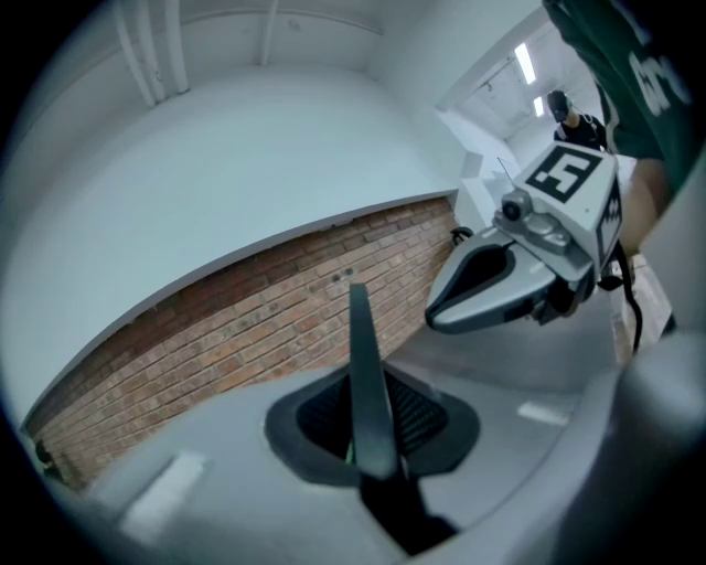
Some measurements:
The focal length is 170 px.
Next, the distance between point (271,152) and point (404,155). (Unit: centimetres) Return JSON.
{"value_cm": 78.3}
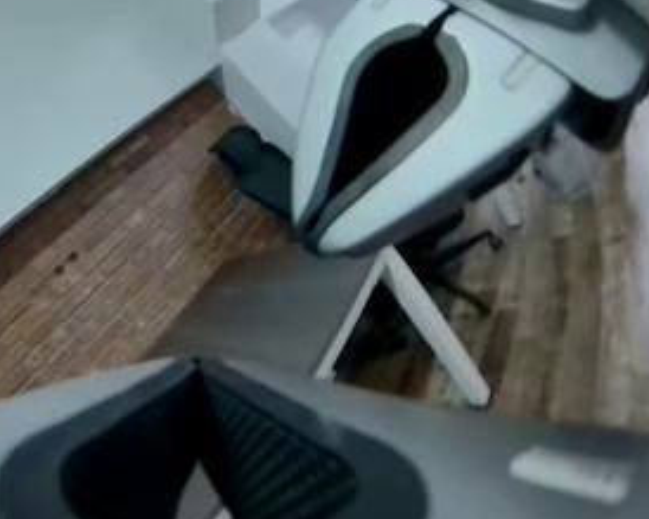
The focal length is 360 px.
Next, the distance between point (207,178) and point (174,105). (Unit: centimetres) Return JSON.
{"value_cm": 37.6}
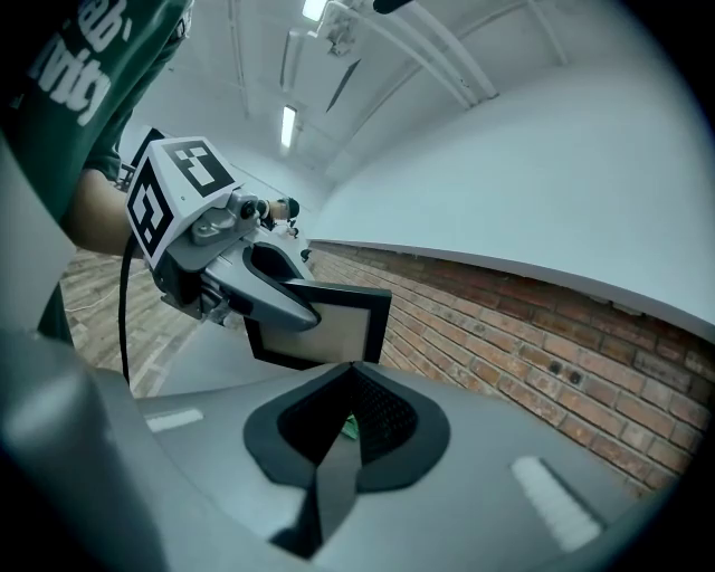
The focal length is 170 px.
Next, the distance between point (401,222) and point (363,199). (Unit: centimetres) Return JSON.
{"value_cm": 99.2}
